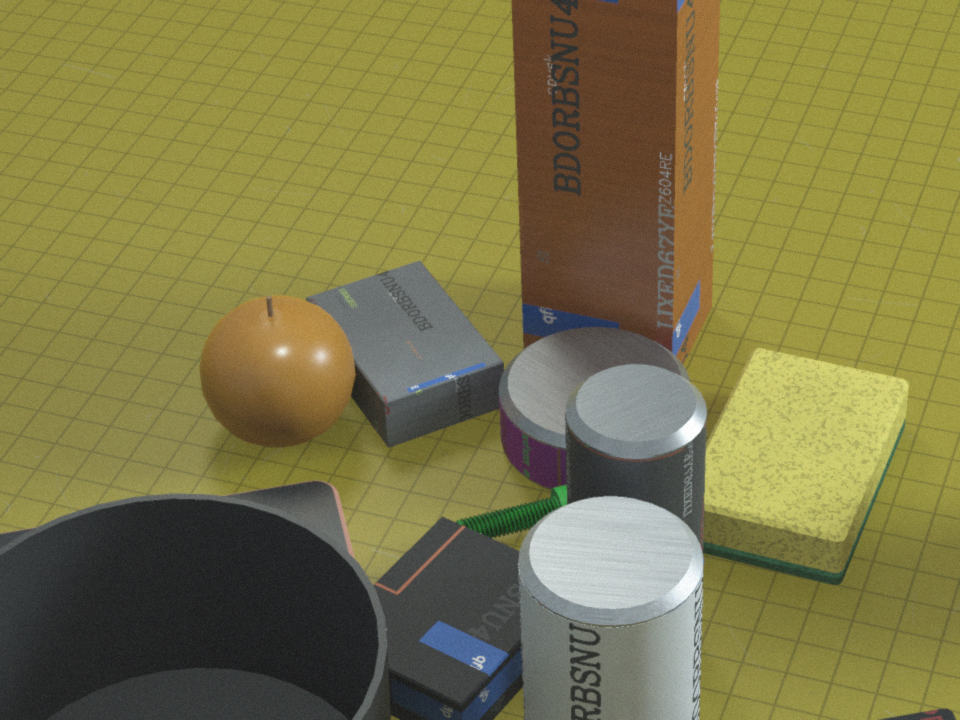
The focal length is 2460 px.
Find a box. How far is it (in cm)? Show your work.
Location: (413, 354)
Endpoints: (355, 375), (469, 322)
Size in the image = √((469 − 355)² + (375 − 322)²) = 126 px
True size ≈ 6.1 cm
Depth = focal length × true size ÷ size in the image = 2460 × 6.1 ÷ 126 = 119.1 cm
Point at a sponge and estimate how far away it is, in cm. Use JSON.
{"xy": [799, 463], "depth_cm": 104.9}
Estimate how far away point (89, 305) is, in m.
1.20
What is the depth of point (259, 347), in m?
1.07
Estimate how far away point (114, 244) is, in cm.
123.9
